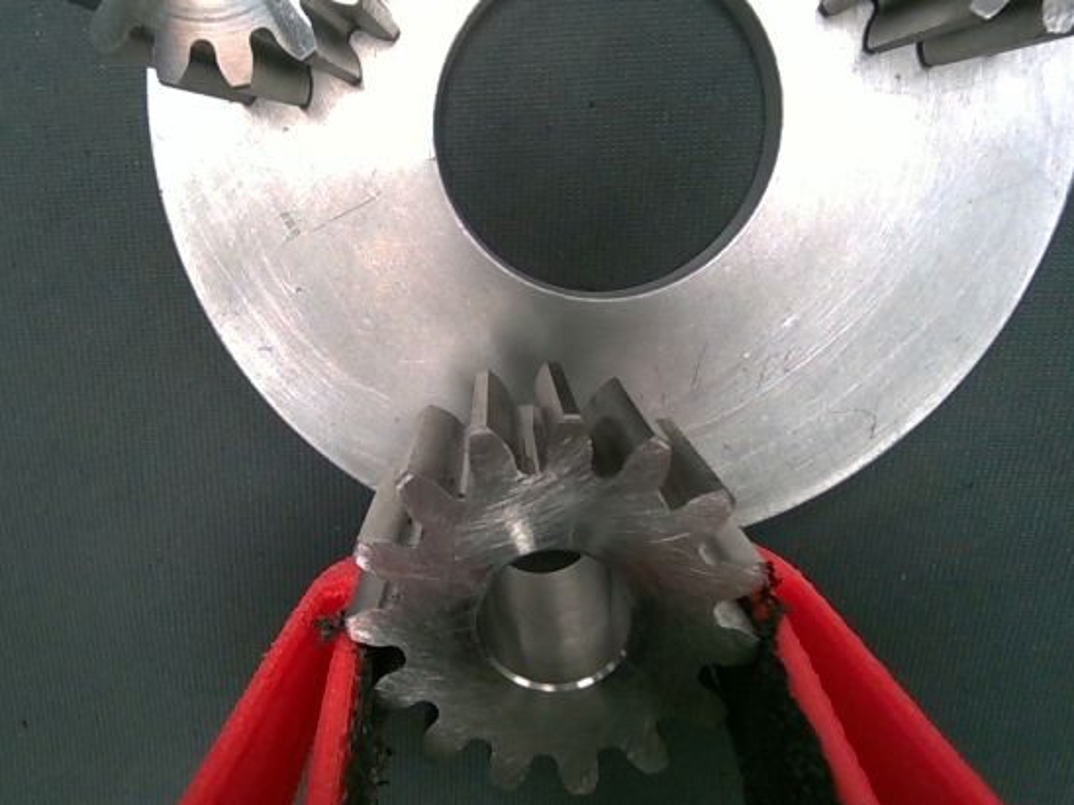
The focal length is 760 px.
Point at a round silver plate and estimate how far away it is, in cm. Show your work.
Location: (877, 259)
Endpoints: (155, 152), (1047, 241)
Size in pixels = √((1047 − 155)² + (241 − 152)²) = 896 px
Physical size ≈ 13.7 cm
Depth = focal length × physical size / size in pixels = 760 × 13.7 / 896 = 11.6 cm
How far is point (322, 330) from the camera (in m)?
0.122
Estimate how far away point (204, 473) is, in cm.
13.8
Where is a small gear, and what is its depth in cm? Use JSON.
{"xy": [537, 518], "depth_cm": 7.1}
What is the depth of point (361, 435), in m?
0.126
